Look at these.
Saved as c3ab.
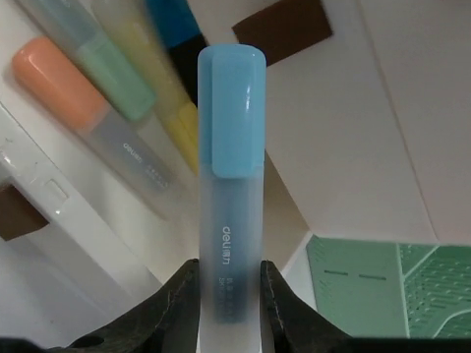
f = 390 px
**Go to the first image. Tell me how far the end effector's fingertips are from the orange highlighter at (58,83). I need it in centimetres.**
The orange highlighter at (58,83) is located 12.5 centimeters from the end effector's fingertips.

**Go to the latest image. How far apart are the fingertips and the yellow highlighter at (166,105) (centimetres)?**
The yellow highlighter at (166,105) lies roughly 12.5 centimeters from the fingertips.

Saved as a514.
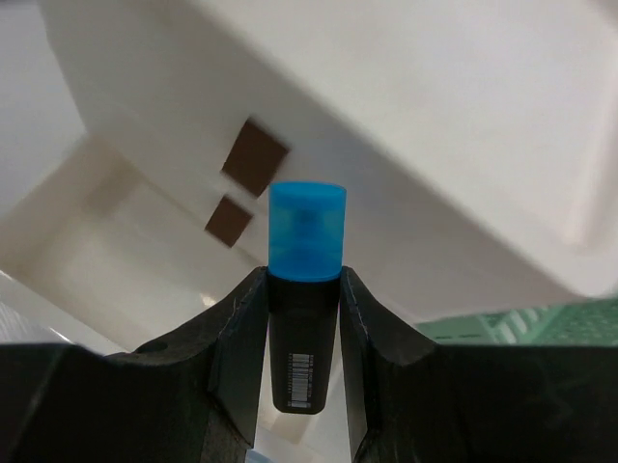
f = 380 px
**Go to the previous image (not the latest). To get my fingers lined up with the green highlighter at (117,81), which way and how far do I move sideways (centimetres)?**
The left/right displacement of the green highlighter at (117,81) relative to the tool tip is 6.3 centimeters left.

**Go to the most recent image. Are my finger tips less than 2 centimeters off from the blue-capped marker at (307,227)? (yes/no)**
No

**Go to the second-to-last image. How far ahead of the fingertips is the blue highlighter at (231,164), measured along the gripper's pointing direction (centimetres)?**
The approach-axis offset between the TCP and the blue highlighter at (231,164) is 1.4 centimeters.

